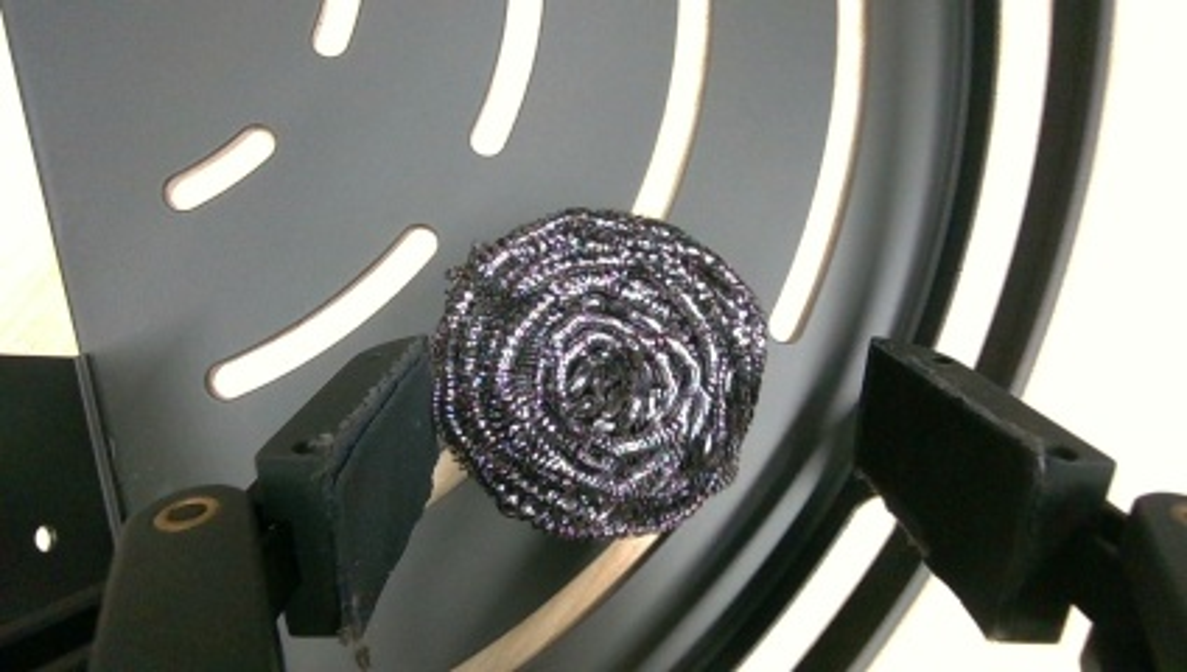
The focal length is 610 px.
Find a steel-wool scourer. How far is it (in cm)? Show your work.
Location: (600, 371)
Edges: (548, 530), (640, 215)
Size in pixels = √((640 - 548)² + (530 - 215)²) = 328 px
Actual size ≈ 5.9 cm
Depth = focal length · actual size / size in pixels = 610 · 5.9 / 328 = 11.0 cm
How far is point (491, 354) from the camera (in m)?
0.096
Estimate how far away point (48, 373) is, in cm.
11.5
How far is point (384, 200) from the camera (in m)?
0.135
